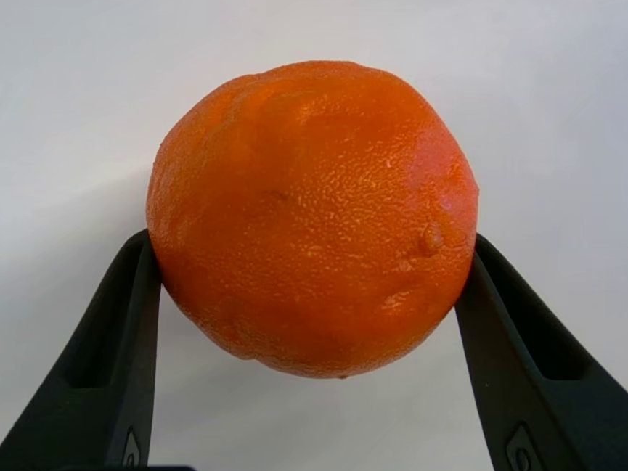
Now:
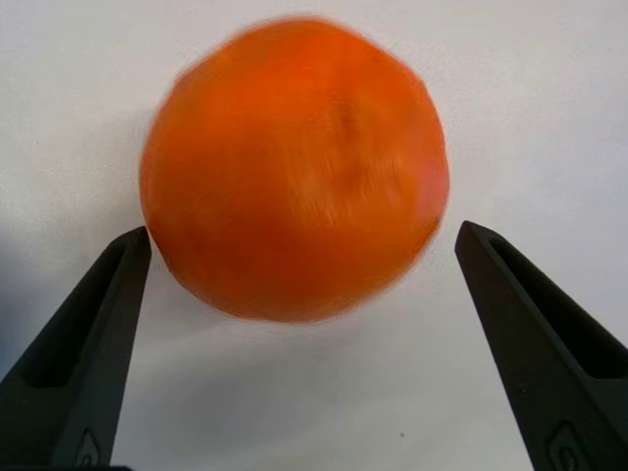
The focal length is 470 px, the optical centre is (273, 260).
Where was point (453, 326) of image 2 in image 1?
hidden
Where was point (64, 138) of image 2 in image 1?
out of view
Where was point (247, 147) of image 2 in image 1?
moved
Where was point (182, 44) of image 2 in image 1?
out of view
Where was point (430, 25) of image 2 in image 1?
out of view
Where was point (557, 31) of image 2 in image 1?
out of view
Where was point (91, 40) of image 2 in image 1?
out of view
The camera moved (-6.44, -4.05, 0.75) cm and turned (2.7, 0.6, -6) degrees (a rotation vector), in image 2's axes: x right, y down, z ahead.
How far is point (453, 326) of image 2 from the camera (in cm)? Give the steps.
In image 1: hidden, so can't triangulate
Estimated depth ≈ 18.2 cm
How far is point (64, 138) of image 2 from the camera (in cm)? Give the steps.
In image 1: out of view, so can't triangulate
Estimated depth ≈ 14.7 cm
